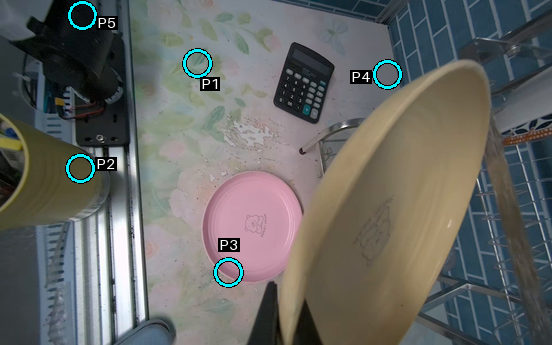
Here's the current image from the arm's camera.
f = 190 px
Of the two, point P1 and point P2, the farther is point P1.
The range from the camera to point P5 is 22.8 centimetres.
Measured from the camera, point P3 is 35.9 centimetres away.
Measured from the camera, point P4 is 60.2 centimetres away.
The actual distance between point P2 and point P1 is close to 28.0 centimetres.
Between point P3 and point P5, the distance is 38.8 centimetres.
